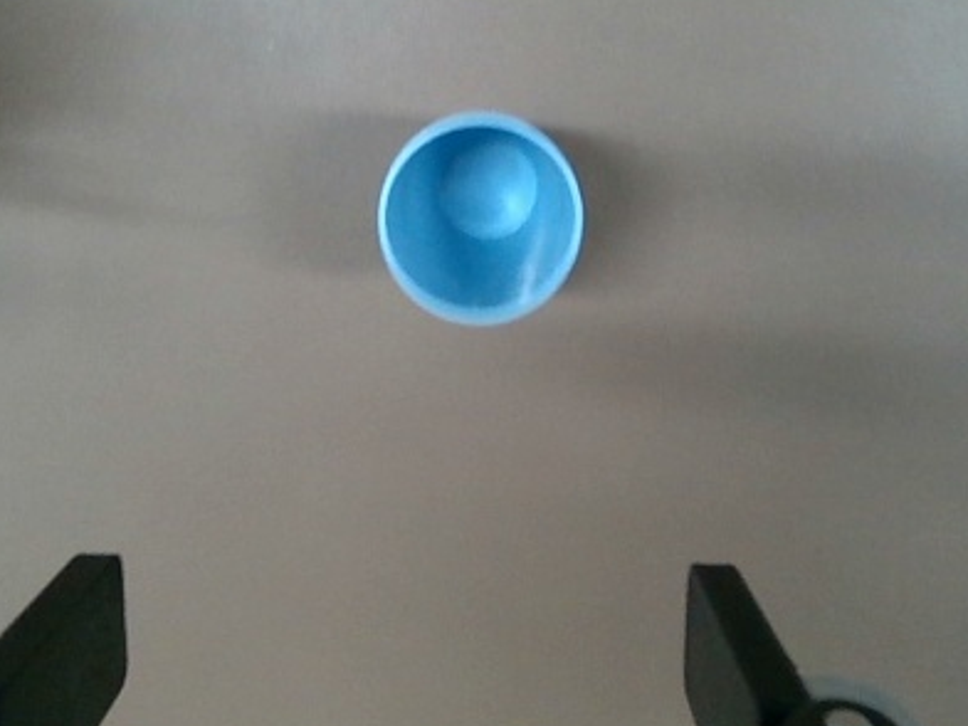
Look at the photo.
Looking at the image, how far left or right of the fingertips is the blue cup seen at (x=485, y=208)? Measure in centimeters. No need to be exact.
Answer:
Right by 2 centimeters.
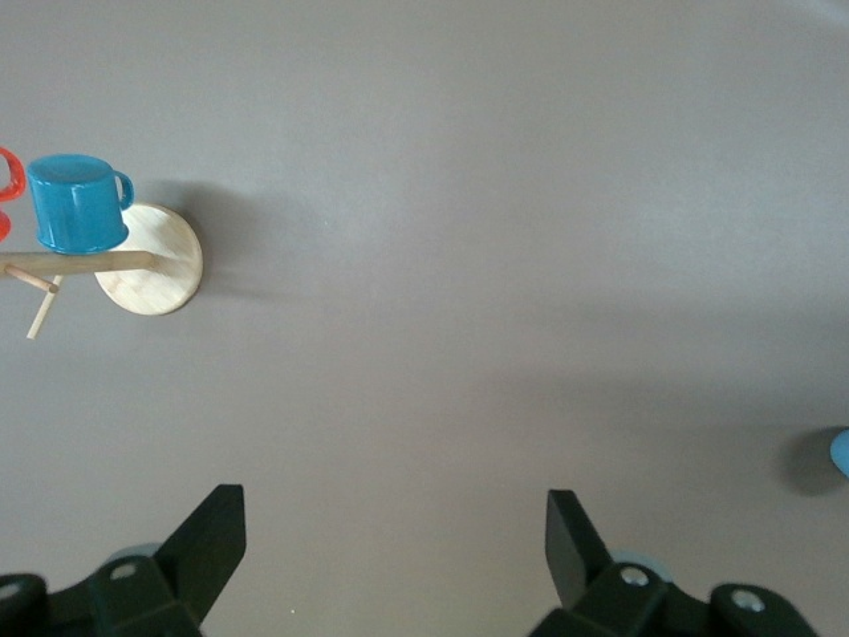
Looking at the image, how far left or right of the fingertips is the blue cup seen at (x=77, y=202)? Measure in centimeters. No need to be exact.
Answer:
Left by 30 centimeters.
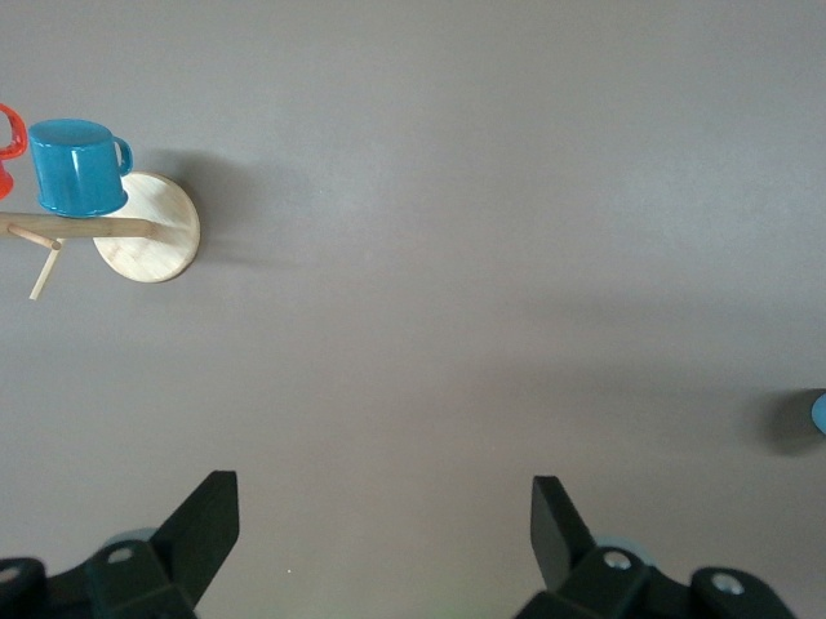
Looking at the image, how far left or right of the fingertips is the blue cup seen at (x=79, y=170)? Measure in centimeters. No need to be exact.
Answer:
Left by 29 centimeters.
